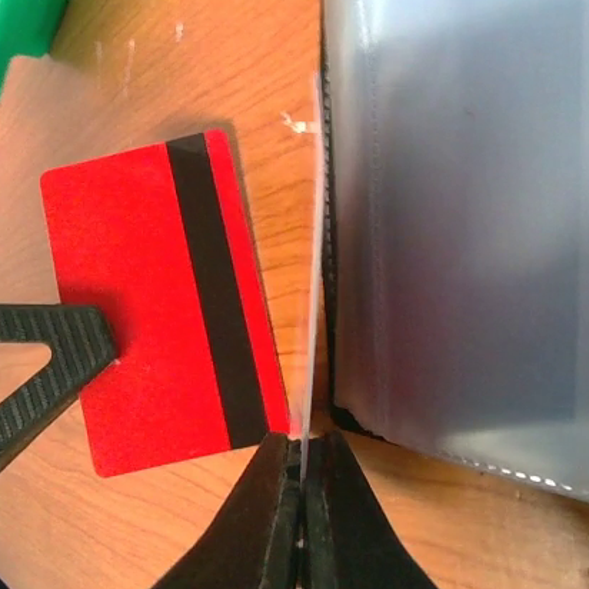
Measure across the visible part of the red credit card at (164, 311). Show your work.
Physical span ~ 8.3 cm
Opposite edges: (130, 152), (195, 456)
Span in the image = sqrt((195 - 130)**2 + (456 - 152)**2) = 311 px
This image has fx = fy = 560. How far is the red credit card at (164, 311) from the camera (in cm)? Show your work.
Depth = focal length * physical span / span in the image = 560 * 8.3 / 311 = 14.9 cm
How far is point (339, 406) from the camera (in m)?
0.117
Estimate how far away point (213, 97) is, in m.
0.166
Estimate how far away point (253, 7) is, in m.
0.151
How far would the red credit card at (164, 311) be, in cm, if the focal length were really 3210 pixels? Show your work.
Depth = focal length * physical span / span in the image = 3210 * 8.3 / 311 = 85.7 cm
